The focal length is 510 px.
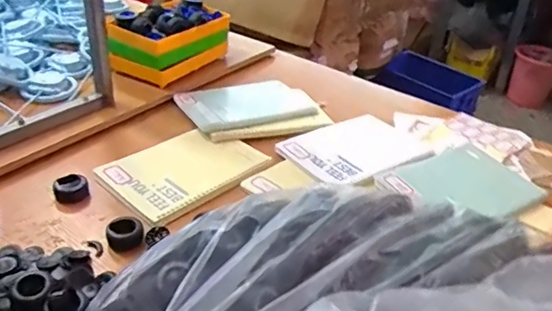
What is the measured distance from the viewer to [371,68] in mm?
2202

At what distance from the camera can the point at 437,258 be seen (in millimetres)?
561

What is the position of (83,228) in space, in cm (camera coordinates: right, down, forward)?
(-26.2, 10.0, 69.4)

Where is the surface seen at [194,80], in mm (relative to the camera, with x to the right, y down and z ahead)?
(-174, -160, 1087)

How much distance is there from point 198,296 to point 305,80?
2.701 ft

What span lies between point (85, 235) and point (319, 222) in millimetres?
326

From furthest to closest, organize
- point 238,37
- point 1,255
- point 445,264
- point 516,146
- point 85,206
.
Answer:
point 238,37 > point 516,146 > point 85,206 > point 1,255 > point 445,264

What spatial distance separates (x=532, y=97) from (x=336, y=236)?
2.44 metres

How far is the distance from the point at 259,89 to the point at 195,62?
148 millimetres

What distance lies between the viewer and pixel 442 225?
61.1 cm

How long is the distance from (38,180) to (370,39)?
154.8 centimetres

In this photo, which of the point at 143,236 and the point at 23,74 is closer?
the point at 143,236

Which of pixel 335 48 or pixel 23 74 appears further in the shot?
pixel 335 48

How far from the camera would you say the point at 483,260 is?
22.83 inches

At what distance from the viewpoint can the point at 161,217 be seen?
2.311 ft

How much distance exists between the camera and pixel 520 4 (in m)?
2.61

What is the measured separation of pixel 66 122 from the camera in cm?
89.4

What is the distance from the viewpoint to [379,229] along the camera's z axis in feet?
1.95

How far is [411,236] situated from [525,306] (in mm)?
141

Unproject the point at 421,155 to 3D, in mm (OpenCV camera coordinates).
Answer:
(249, -1, 869)

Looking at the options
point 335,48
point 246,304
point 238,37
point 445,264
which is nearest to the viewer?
point 246,304

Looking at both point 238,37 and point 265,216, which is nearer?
point 265,216

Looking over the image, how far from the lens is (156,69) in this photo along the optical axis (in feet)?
3.33
